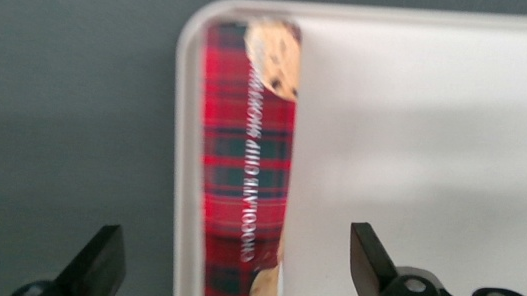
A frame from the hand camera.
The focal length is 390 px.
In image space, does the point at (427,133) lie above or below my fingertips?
above
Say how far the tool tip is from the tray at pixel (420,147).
128 mm
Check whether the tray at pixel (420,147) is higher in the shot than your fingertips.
yes
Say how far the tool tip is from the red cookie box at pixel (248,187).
27 mm
